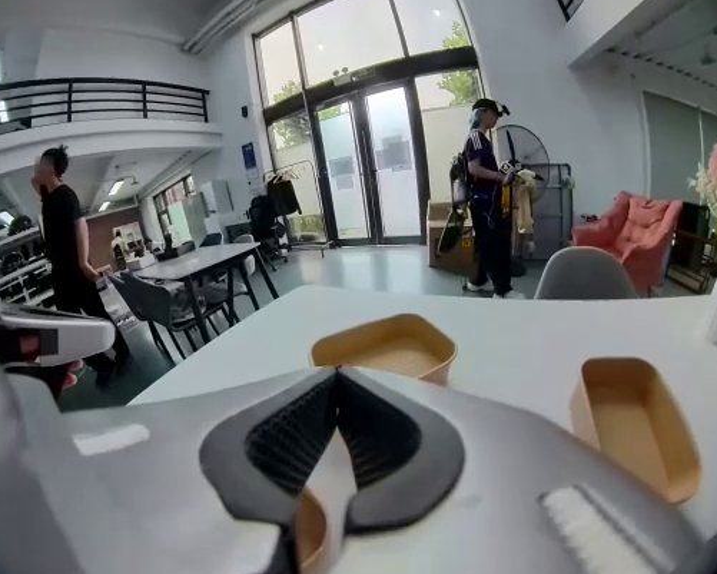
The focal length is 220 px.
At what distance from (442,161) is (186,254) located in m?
3.208

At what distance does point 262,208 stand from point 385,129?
2.294 metres

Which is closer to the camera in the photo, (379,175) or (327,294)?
(327,294)

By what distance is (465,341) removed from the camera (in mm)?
323

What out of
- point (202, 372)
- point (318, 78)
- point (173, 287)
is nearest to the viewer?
point (202, 372)

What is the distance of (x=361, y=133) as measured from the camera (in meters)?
2.742

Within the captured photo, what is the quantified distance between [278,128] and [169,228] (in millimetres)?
4561

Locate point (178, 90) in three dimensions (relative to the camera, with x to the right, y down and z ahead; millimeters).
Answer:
(-3259, -3531, 2172)

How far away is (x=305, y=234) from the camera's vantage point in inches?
153.73

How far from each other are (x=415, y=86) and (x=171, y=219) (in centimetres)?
670.2

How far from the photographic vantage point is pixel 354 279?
2.491 meters

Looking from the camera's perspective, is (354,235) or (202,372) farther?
(354,235)

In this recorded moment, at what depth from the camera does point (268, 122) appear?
2987 millimetres

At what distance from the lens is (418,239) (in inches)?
127.99

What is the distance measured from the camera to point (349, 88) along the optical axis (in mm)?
2396

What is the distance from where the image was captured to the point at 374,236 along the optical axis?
345.4 centimetres

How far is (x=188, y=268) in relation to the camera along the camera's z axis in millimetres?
985

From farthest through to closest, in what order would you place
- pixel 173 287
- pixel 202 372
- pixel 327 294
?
1. pixel 173 287
2. pixel 327 294
3. pixel 202 372

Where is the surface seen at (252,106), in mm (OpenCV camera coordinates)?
(-1778, -3079, 2679)

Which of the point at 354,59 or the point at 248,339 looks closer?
the point at 248,339

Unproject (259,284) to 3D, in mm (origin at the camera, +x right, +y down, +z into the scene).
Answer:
(-1296, -19, 2672)

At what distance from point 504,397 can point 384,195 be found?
3269 mm

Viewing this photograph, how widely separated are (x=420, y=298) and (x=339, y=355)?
0.761 feet
